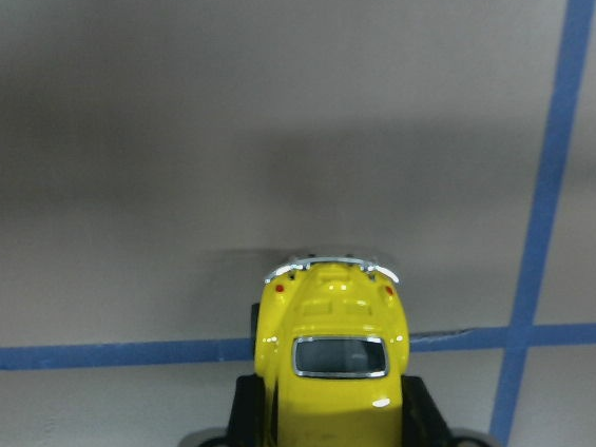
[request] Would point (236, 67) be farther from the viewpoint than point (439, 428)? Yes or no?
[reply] Yes
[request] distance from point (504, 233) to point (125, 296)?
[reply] 144 mm
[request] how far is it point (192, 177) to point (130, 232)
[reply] 30 mm
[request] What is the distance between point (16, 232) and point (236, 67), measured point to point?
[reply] 95 mm
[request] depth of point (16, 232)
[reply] 167 mm
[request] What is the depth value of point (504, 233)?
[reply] 186 mm
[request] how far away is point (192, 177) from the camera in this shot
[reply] 166 mm
